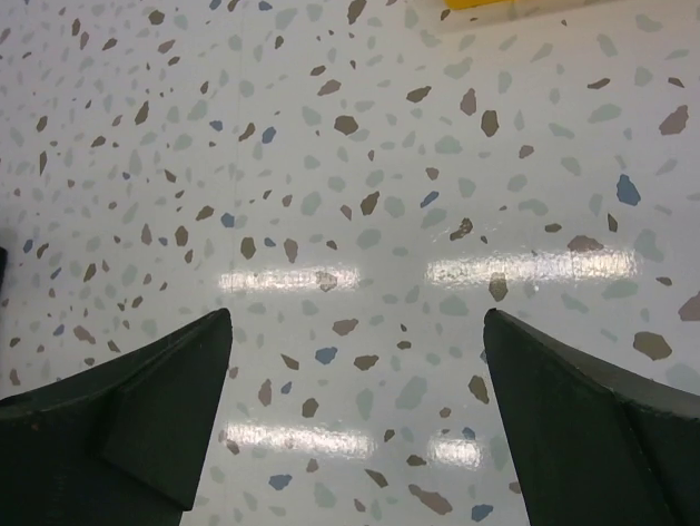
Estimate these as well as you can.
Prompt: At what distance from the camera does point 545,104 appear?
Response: 30.3 cm

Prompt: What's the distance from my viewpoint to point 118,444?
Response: 8.1 cm

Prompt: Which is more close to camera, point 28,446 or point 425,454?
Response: Point 28,446

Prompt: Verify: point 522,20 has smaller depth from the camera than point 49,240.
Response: Yes

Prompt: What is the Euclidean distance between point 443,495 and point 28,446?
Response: 28.5 cm

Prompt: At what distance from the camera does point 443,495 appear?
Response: 28.9 cm

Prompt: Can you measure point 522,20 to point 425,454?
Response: 31.8 cm

